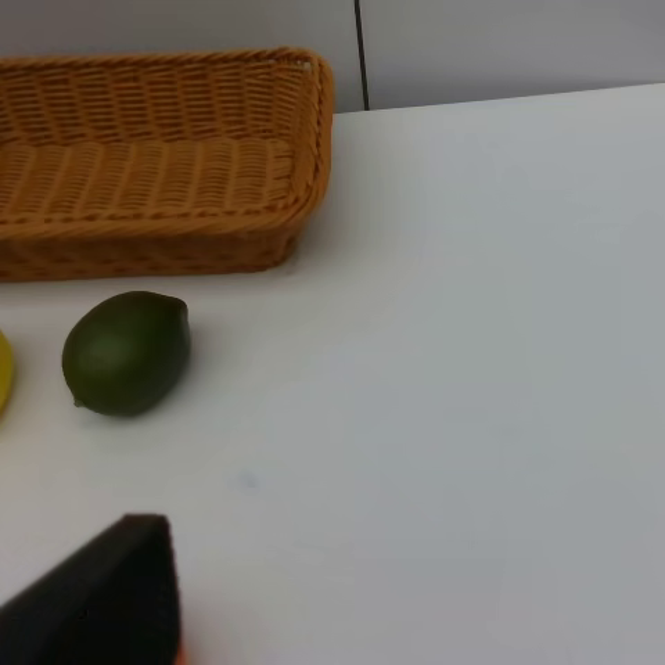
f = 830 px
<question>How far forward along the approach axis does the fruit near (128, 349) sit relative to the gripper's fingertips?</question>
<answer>31.0 centimeters from the fingertips.</answer>
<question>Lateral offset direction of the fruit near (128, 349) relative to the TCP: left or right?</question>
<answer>My answer: left.</answer>
